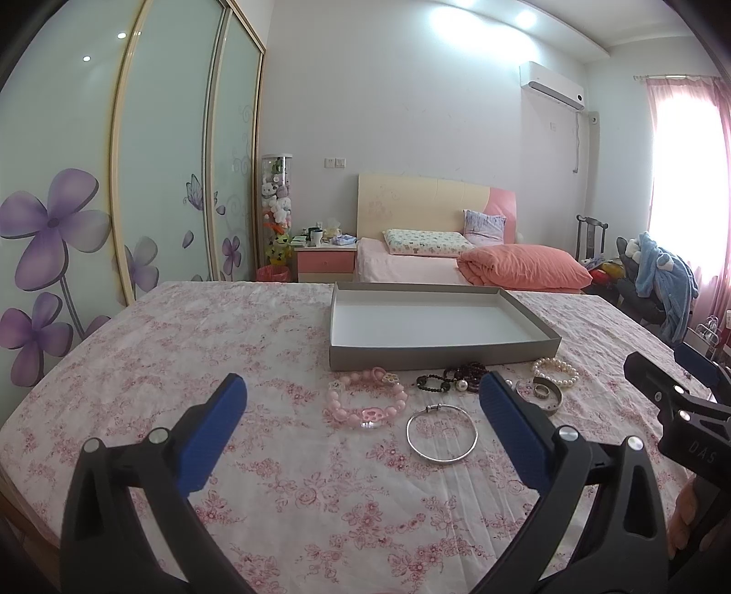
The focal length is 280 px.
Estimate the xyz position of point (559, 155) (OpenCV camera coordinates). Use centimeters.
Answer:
(205.9, -150.9, 214.5)

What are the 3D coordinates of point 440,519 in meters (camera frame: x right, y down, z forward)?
(0.055, 0.160, 0.150)

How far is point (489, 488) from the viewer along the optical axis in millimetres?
171

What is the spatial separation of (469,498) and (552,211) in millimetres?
3117

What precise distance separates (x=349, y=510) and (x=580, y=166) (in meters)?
3.569

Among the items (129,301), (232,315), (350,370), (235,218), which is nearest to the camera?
(350,370)

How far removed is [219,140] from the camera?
53.34 inches

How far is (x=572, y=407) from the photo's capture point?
0.803ft

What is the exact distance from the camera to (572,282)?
3.967 ft

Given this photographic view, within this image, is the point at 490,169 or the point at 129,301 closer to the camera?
the point at 129,301

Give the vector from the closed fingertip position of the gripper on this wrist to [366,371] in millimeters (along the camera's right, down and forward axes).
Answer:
(2, 45, 171)

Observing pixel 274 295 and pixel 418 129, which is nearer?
pixel 274 295

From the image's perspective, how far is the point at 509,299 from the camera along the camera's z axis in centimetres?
47.7

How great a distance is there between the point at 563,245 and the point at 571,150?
43.44 inches

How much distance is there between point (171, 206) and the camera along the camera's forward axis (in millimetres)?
1031

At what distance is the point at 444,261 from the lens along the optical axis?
1.846 meters

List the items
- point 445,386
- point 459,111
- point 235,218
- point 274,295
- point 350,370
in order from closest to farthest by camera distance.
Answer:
point 445,386
point 350,370
point 274,295
point 235,218
point 459,111

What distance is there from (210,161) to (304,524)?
1.677 meters

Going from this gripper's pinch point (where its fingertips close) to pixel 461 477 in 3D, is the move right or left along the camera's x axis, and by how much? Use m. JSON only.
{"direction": "right", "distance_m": 0.079}

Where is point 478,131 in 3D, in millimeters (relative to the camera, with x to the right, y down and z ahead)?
(1033, -1509, 2066)

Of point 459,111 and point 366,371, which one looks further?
point 459,111

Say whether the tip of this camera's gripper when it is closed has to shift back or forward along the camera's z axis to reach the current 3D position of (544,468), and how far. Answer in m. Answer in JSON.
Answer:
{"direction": "back", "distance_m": 0.075}

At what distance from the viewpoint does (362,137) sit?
6.762ft

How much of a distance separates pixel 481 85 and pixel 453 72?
290 mm

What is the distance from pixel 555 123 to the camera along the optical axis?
78.91 inches

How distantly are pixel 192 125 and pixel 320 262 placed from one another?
52.56 inches

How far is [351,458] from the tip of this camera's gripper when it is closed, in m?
0.124
